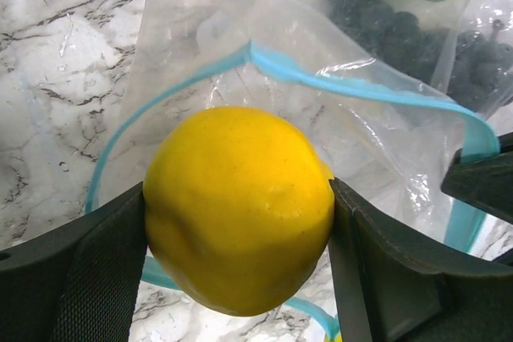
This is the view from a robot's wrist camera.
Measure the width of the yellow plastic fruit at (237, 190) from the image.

Around 2.5 inches.

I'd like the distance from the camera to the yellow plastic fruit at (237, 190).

Around 4.3 inches.

